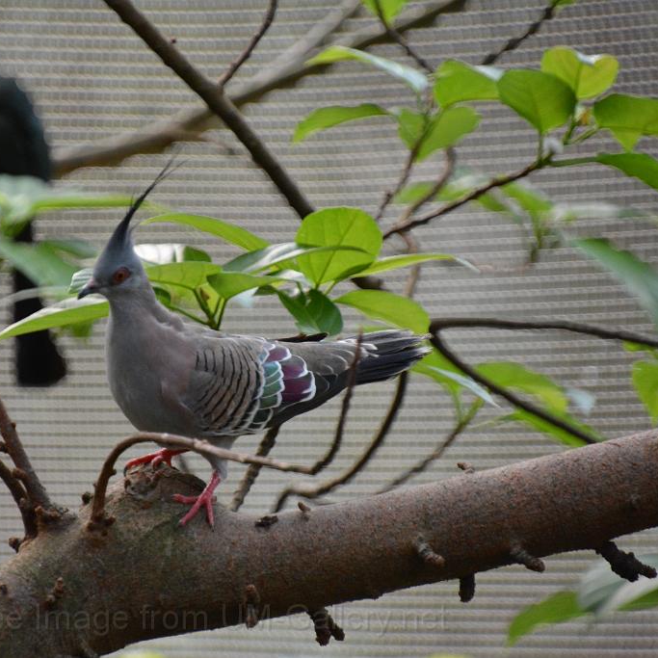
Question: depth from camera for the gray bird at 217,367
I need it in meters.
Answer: 1.12 m

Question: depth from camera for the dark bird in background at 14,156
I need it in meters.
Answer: 1.85 m

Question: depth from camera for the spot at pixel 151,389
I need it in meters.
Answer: 1.10 m

